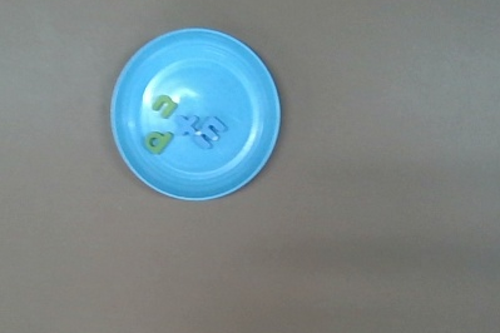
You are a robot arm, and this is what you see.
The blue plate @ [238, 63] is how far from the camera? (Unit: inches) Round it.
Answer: 23
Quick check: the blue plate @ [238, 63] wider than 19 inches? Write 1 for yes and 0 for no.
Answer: 0
